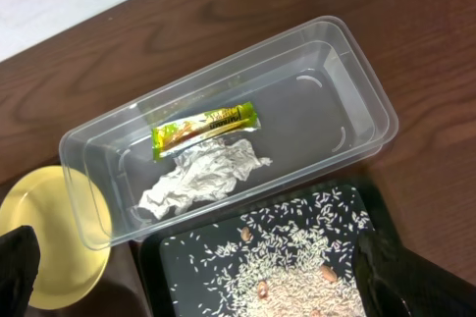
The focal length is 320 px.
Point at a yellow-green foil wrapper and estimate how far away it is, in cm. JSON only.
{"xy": [180, 133], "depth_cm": 39.9}
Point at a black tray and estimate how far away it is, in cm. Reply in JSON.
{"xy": [356, 187], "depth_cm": 35.4}
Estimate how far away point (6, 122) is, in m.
0.510
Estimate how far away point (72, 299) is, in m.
0.407
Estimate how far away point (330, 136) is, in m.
0.369
